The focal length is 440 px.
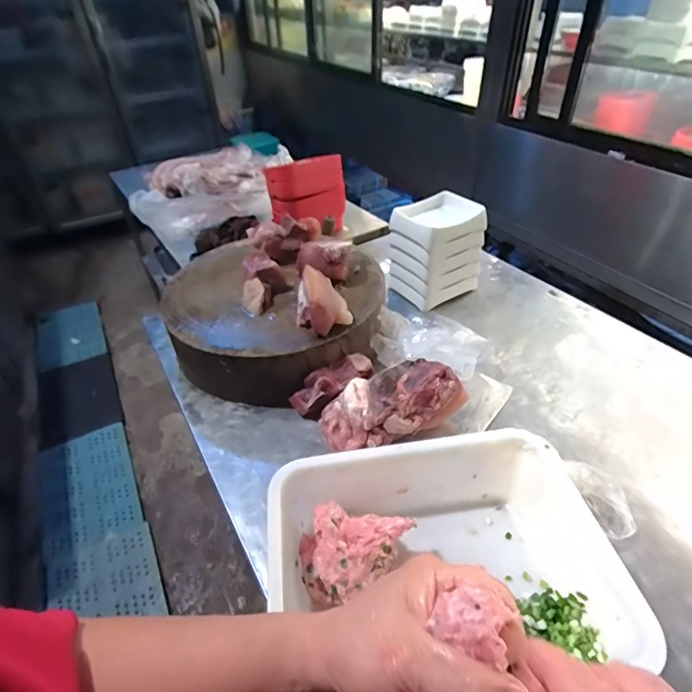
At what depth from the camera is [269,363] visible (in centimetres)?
67.3

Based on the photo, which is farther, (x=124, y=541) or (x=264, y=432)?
(x=124, y=541)

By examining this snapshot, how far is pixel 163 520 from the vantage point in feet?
4.578

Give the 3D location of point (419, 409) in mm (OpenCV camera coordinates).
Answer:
(105, 90, 628)

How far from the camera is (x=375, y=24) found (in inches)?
74.19

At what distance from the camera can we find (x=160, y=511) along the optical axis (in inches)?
55.81

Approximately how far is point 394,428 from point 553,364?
1.112ft

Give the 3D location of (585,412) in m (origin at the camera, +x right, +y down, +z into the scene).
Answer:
(0.368, 0.103, 0.677)

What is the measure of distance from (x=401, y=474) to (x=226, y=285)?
481 millimetres

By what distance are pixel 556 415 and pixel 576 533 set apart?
240mm

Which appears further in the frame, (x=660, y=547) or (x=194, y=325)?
(x=194, y=325)

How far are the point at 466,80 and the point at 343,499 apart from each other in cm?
227.0

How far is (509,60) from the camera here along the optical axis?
1343 mm

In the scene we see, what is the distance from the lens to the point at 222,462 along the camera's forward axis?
25.73 inches

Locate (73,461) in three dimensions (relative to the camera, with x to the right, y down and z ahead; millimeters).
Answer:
(-966, 410, 1560)

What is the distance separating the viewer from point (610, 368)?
0.758 metres

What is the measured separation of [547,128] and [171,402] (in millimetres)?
1626

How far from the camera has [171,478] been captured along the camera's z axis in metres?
1.509

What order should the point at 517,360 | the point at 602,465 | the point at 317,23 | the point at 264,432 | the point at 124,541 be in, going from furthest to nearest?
the point at 317,23 → the point at 124,541 → the point at 517,360 → the point at 264,432 → the point at 602,465

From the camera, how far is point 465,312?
885 mm

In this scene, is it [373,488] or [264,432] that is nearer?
[373,488]

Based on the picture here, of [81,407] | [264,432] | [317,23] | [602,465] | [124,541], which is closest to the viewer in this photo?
[602,465]

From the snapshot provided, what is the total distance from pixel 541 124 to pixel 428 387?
3.676 ft
